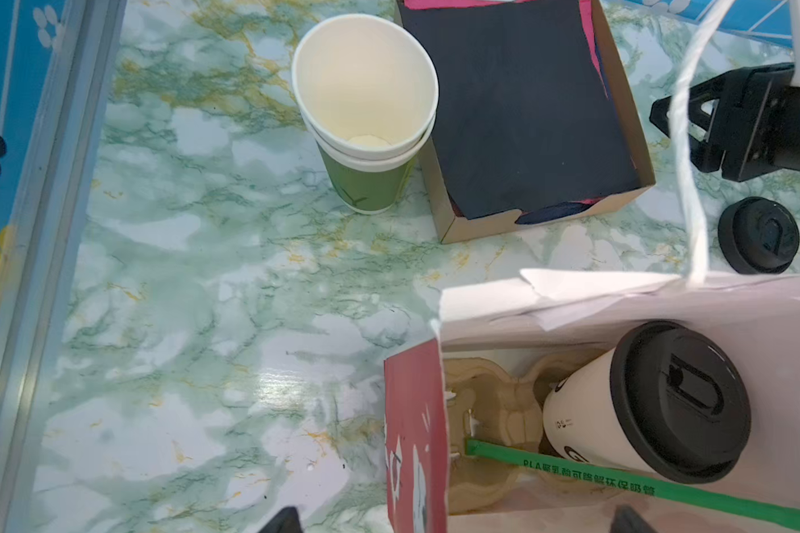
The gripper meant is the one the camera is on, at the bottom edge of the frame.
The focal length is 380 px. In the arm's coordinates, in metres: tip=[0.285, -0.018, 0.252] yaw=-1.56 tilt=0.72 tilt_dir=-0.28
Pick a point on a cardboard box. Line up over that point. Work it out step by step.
Cardboard box: pixel (454, 226)
Going straight down, the gripper lands at: (448, 527)
Error right in the picture ≈ 0.055 m
Error up in the picture ≈ 0.166 m
Picture right, in the arm's axes = (cos(yaw), sin(yaw)) = (cos(-1.56), sin(-1.56)) = (0.011, -1.000)
Picture up, in the arm's axes = (-sin(yaw), cos(yaw)) = (1.000, 0.011)
Move = error right × picture right + error up × picture up = 0.055 × (0.011, -1.000) + 0.166 × (1.000, 0.011) = (0.167, -0.053) m
Target = tip + move = (0.285, -0.018) + (0.167, -0.053) = (0.452, -0.071) m
Distance to move = √(0.167² + (-0.053)²) = 0.175 m
Lined up to begin with (within 0.02 m)? 0.175 ≥ 0.02, so no
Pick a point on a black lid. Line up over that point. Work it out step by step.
Black lid: pixel (678, 387)
Going straight down, the gripper lands at: (448, 527)
Error right in the picture ≈ 0.150 m
Error up in the picture ≈ 0.036 m
Picture right, in the arm's axes = (cos(yaw), sin(yaw)) = (cos(-1.56), sin(-1.56)) = (0.011, -1.000)
Picture up, in the arm's axes = (-sin(yaw), cos(yaw)) = (1.000, 0.011)
Move = error right × picture right + error up × picture up = 0.150 × (0.011, -1.000) + 0.036 × (1.000, 0.011) = (0.038, -0.150) m
Target = tip + move = (0.285, -0.018) + (0.038, -0.150) = (0.323, -0.168) m
Distance to move = √(0.038² + (-0.150)²) = 0.155 m
Lined up to begin with (within 0.02 m)? 0.155 ≥ 0.02, so no
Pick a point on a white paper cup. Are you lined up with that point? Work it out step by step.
White paper cup: pixel (363, 78)
Going straight down, the gripper lands at: (448, 527)
Error right in the picture ≈ -0.027 m
Error up in the picture ≈ 0.238 m
Picture right, in the arm's axes = (cos(yaw), sin(yaw)) = (cos(-1.56), sin(-1.56)) = (0.011, -1.000)
Picture up, in the arm's axes = (-sin(yaw), cos(yaw)) = (1.000, 0.011)
Move = error right × picture right + error up × picture up = -0.027 × (0.011, -1.000) + 0.238 × (1.000, 0.011) = (0.238, 0.030) m
Target = tip + move = (0.285, -0.018) + (0.238, 0.030) = (0.523, 0.012) m
Distance to move = √(0.238² + 0.030²) = 0.240 m
Lined up (within 0.02 m)? 0.240 ≥ 0.02, so no
